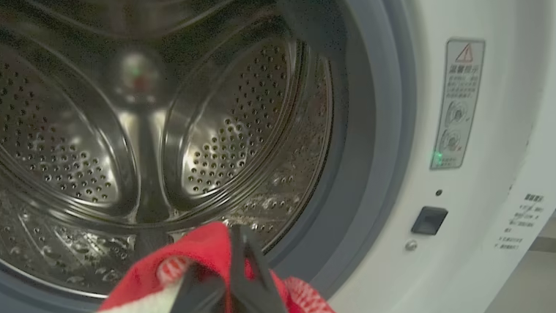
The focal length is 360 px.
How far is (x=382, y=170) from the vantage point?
0.25 meters

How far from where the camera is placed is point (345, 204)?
0.28 m

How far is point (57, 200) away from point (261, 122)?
35.9 cm

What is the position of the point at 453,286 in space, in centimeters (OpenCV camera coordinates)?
(13.8, 10.4, 29.4)

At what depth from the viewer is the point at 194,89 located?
0.55 metres

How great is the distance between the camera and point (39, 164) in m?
0.52

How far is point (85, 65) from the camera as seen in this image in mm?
490

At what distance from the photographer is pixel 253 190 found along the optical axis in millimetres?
617

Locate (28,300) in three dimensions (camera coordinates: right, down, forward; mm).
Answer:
(-184, 105, 231)

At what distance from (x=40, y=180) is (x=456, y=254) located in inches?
22.09

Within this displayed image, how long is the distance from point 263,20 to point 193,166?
25.1 centimetres

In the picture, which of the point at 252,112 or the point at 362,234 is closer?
the point at 362,234

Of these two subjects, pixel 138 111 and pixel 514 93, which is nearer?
pixel 514 93

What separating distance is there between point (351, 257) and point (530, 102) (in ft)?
0.49

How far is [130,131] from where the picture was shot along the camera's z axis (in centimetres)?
54.3

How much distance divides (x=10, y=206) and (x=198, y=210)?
0.968 ft

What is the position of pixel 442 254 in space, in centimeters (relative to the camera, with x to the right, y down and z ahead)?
(12.8, 7.8, 29.5)

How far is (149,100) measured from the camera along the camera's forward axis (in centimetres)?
53.4

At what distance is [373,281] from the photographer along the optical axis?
0.954 feet

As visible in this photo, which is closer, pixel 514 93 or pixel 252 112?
pixel 514 93

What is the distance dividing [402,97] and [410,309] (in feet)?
0.59
